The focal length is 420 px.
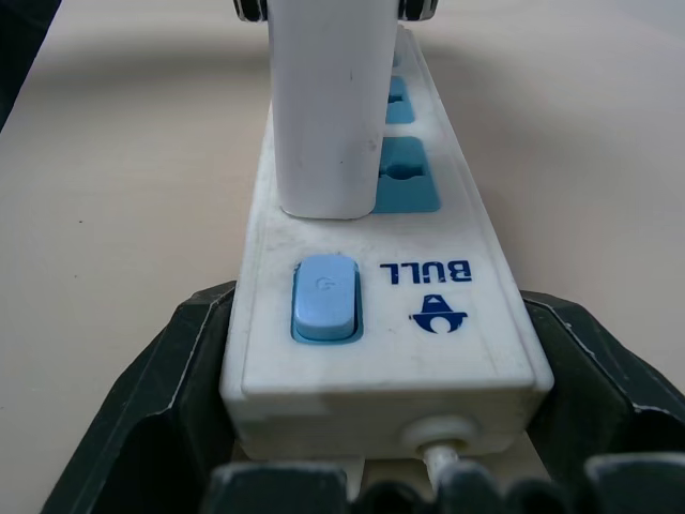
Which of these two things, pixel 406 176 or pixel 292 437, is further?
pixel 406 176

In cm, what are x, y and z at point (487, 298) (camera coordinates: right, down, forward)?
(2.7, 0.7, 7.5)

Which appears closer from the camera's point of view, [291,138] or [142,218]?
[291,138]

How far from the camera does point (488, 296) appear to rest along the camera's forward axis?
2.97 inches

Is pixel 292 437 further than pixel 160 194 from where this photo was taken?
No

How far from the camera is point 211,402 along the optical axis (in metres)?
0.07

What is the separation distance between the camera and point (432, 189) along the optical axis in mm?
97

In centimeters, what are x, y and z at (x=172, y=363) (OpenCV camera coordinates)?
(-2.4, 1.6, 6.2)

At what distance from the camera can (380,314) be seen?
0.241 feet

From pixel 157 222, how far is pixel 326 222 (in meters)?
0.07

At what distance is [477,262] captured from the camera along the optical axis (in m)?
0.08

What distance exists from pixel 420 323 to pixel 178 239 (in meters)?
0.09

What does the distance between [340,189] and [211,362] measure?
0.133 ft

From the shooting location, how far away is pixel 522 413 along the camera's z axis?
2.77 inches

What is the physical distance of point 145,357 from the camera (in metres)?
0.06

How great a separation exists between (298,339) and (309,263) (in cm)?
1.4

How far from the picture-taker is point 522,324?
0.07m

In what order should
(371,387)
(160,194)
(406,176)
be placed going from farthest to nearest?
(160,194)
(406,176)
(371,387)

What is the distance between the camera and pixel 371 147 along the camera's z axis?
80 mm

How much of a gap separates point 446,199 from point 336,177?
27 mm

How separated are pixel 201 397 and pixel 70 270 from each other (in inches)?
3.30

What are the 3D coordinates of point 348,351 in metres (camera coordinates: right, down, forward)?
(0.002, 0.015, 0.069)

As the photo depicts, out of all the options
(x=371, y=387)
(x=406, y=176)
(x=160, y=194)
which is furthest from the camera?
(x=160, y=194)
